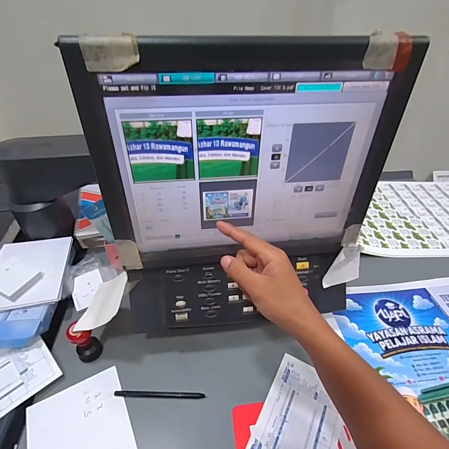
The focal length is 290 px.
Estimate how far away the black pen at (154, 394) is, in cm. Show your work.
Edge pixels: (114, 393), (205, 396)
Real size across the view: about 14.0 cm
Size in the image = sqrt((205 - 114)^2 + (396 - 393)^2) = 91 px
Depth = focal length * real size / size in the image = 290 * 14.0 / 91 = 44.6 cm
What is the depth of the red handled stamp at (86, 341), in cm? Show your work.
Edge pixels: (71, 323), (96, 359)
Real size across the view: about 7.1 cm
Size in the image = sqrt((96 - 71)^2 + (359 - 323)^2) = 44 px
Depth = focal length * real size / size in the image = 290 * 7.1 / 44 = 46.8 cm
